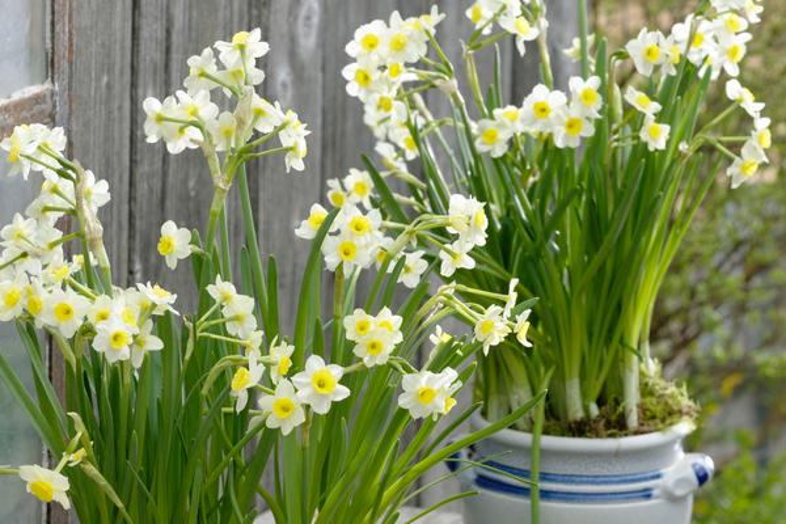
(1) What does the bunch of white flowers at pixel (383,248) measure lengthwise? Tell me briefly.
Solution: 103 millimeters end to end.
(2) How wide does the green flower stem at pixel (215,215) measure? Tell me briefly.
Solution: Somewhere near 7 millimeters.
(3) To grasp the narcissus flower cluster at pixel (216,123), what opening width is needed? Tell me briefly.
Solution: Just about 90 millimeters.
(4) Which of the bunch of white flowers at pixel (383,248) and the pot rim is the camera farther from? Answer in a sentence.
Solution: The pot rim is more distant.
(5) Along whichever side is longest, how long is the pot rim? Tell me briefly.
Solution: Looks like 142 millimeters.
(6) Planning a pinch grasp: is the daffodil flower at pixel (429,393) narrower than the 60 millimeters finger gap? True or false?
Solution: True.
